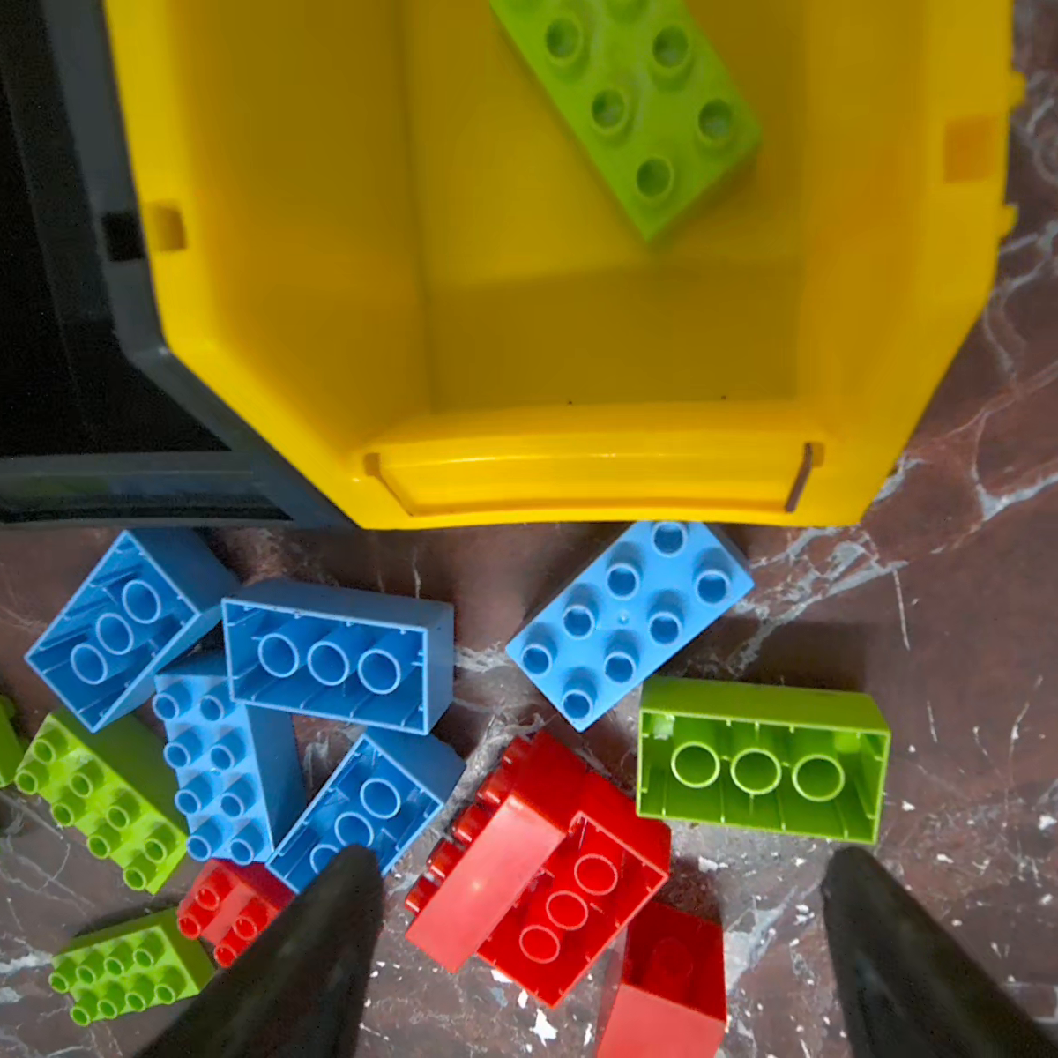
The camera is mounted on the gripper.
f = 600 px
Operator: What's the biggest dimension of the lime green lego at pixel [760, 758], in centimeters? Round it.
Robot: roughly 7 cm
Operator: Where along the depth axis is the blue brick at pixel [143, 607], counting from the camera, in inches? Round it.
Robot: roughly 7 in
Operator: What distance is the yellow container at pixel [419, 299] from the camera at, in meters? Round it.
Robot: roughly 0.16 m
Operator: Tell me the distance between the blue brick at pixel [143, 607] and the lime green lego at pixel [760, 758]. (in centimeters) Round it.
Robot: roughly 19 cm
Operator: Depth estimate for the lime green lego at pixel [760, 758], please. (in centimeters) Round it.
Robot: roughly 17 cm
